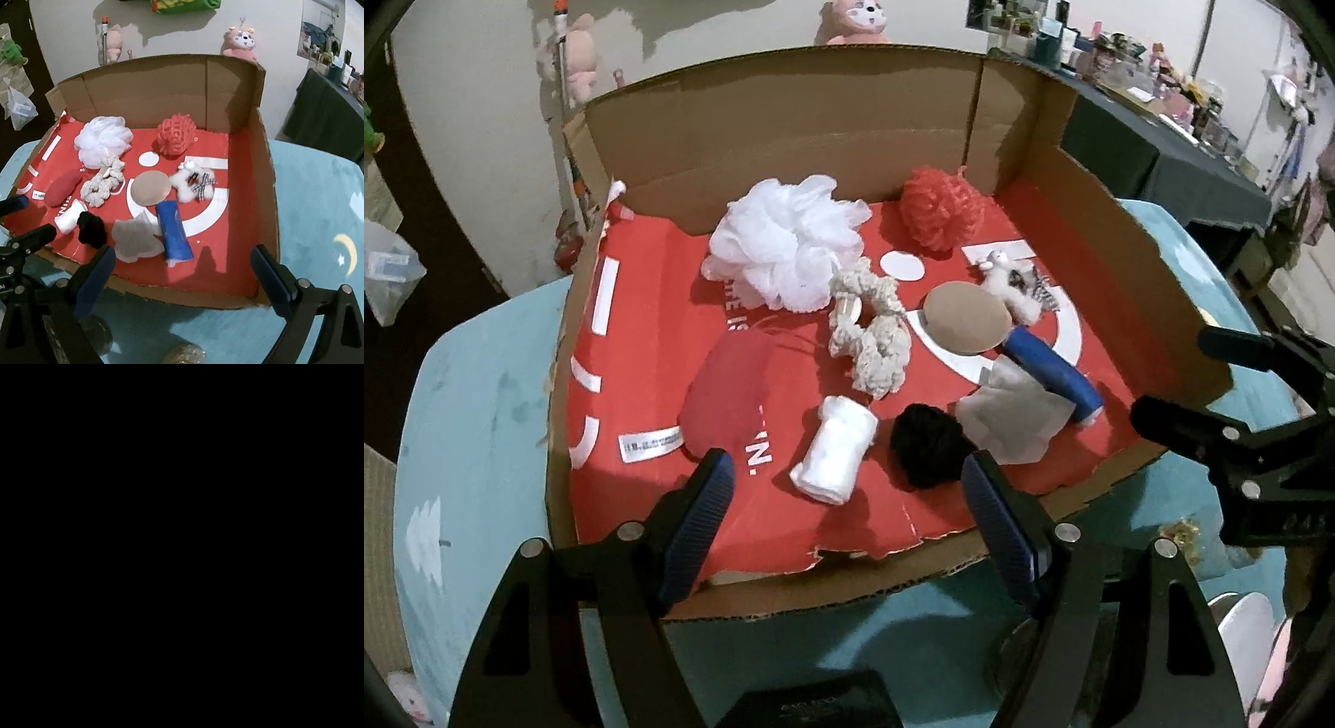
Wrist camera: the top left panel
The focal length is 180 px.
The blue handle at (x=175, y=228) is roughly 1.0 in across.
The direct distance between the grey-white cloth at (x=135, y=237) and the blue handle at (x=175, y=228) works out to 1.8 in.
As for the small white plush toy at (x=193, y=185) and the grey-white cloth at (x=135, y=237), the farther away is the small white plush toy.
